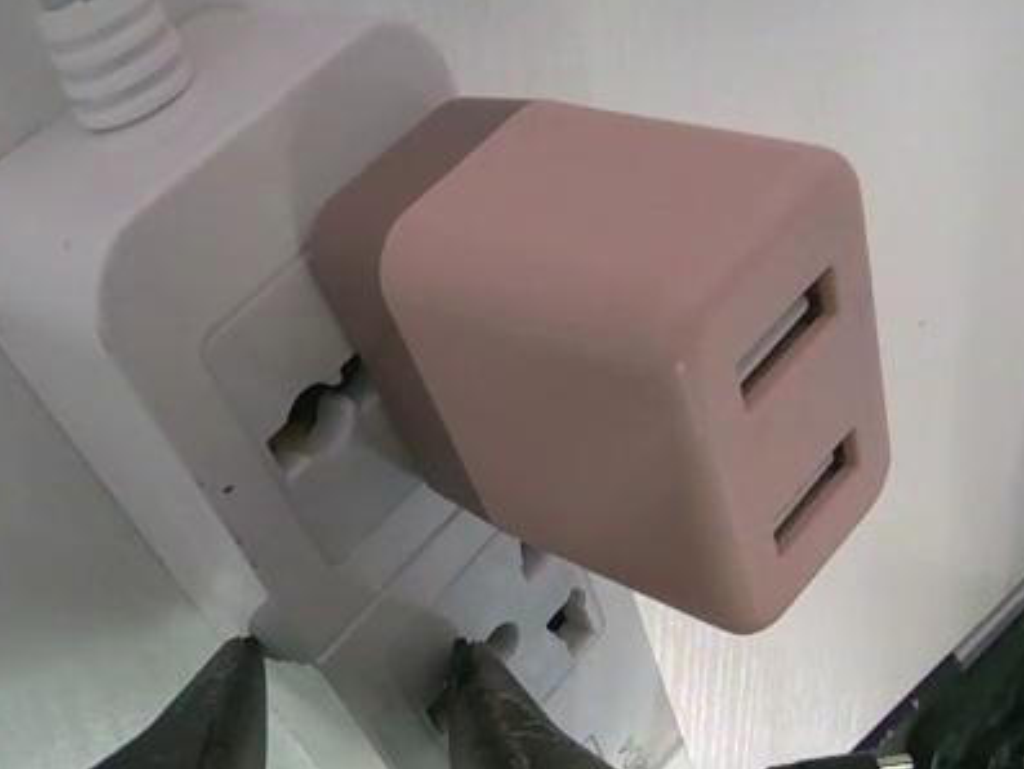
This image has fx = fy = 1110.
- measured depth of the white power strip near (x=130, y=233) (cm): 9.5
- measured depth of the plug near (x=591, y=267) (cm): 8.5
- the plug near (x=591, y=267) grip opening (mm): 51
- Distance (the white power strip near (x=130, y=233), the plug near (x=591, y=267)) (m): 0.039
